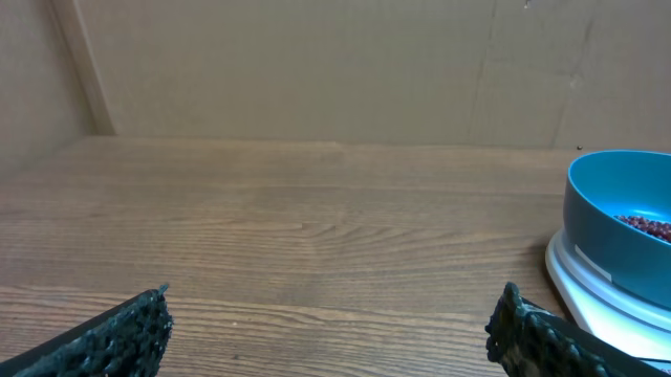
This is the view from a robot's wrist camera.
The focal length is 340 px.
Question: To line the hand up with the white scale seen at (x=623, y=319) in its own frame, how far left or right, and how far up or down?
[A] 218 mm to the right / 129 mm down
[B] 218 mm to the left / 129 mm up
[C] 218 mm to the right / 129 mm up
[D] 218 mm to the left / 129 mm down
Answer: A

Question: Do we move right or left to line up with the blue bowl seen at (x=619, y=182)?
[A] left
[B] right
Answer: B

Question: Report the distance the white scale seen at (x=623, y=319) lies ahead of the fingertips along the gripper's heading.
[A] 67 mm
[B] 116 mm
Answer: B

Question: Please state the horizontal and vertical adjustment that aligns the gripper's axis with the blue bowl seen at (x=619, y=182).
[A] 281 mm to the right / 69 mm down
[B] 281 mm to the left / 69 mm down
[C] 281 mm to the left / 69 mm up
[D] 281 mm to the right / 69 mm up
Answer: A

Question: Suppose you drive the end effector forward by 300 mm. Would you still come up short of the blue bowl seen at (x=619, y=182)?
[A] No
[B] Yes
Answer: A

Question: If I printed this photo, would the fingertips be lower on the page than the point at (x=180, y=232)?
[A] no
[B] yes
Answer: B

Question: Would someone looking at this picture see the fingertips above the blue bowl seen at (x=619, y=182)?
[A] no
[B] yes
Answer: A

